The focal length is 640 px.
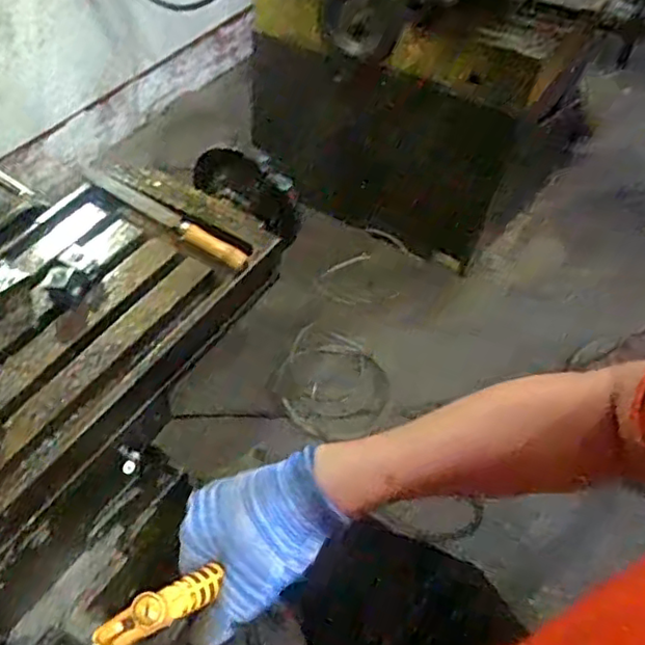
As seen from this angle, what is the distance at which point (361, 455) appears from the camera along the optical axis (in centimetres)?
40.6

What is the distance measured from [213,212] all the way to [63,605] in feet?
1.409

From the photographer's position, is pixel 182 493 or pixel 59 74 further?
pixel 59 74

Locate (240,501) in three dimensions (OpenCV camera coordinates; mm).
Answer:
(-50, 109, 386)

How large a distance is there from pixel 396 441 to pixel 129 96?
6.605ft

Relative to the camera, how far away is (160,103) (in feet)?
7.585

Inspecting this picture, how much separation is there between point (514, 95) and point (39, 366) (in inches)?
49.43

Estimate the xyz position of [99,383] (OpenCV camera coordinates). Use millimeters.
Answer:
(-200, 56, 551)

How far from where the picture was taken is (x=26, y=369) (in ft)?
1.780

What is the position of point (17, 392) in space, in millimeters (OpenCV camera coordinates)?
(-265, 61, 522)

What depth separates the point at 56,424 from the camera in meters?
0.514

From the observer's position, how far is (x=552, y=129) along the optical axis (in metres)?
1.563

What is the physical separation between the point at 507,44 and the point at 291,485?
1.244 meters

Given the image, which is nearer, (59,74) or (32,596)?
(32,596)

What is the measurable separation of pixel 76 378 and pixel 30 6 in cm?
155.3

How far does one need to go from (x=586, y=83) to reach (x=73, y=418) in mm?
1269

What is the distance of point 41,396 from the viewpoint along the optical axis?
0.522m

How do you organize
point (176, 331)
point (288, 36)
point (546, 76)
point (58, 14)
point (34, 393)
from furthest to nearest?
point (288, 36)
point (58, 14)
point (546, 76)
point (176, 331)
point (34, 393)

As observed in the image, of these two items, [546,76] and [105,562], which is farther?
[546,76]

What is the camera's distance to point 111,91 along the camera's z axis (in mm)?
2053

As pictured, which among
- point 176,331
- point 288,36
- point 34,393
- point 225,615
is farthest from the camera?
point 288,36

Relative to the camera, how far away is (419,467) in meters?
0.403

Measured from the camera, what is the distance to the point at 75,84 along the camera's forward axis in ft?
6.349
